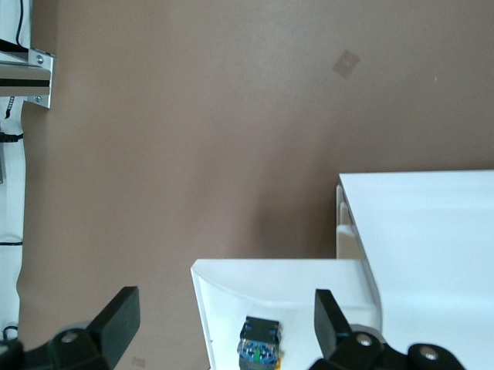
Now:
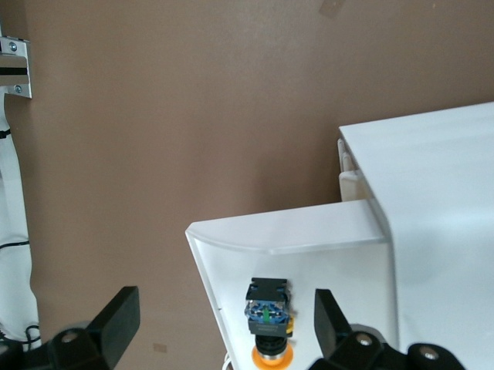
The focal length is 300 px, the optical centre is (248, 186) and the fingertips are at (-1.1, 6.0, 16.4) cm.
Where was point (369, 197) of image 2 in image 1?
[362, 258]
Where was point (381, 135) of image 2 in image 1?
[378, 191]
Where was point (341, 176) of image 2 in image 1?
[338, 229]
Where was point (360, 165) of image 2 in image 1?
[356, 222]
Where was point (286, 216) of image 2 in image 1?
[285, 266]
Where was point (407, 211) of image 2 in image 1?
[397, 286]
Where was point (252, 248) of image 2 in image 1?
[250, 295]
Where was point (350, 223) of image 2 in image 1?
[344, 284]
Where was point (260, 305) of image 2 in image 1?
[253, 345]
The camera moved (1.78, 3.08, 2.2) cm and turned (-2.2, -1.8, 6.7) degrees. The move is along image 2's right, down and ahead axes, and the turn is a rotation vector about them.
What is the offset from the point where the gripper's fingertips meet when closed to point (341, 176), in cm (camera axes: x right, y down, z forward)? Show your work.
Match in image 1: (338, 229)
Lens distortion: small
Without the rotation = (338, 229) rotated by (2.2, 1.8, -6.7) degrees = (352, 206)
Parallax in y = 206 - 176 = 30 px
Pixels from centre = 206 - 186 = 20 px
Depth = (focal length * move down - pixels from centre * move ahead) / parallax = (300 * 3.08 - 20 * 2.2) / 30 = (924 - 44) / 30 = 880 / 30 = 29.3 cm
Right of the camera = (x - centre x) * depth / focal length = (341 - 248) * 29.3 / 300 = 9.1 cm
Down from the camera = (y - centre y) * depth / focal length = (176 - 186) * 29.3 / 300 = -1.0 cm
Offset = (right, down, depth) - fingertips = (9.1, -1.0, 29.3) - (-1.1, 6.0, 16.4) = (10.2, -7.0, 12.9) cm
Between the fingers? no
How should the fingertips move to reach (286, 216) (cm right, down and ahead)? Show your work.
Match in image 1: (285, 266)
Lens distortion: small
Without the rotation = (285, 266) rotated by (2.2, 1.8, -6.7) degrees = (303, 249)
Parallax in y = 249 - 216 = 33 px
Pixels from centre = 249 - 186 = 63 px
Depth = (focal length * move down - pixels from centre * move ahead) / parallax = (300 * 3.08 - 63 * 2.2) / 33 = (924 - 138.6) / 33 = 785.4 / 33 = 23.8 cm
Right of the camera = (x - centre x) * depth / focal length = (286 - 248) * 23.8 / 300 = 3.0 cm
Down from the camera = (y - centre y) * depth / focal length = (216 - 186) * 23.8 / 300 = 2.4 cm
Offset = (right, down, depth) - fingertips = (3.0, 2.4, 23.8) - (-1.1, 6.0, 16.4) = (4.1, -3.6, 7.4) cm
Between the fingers? no
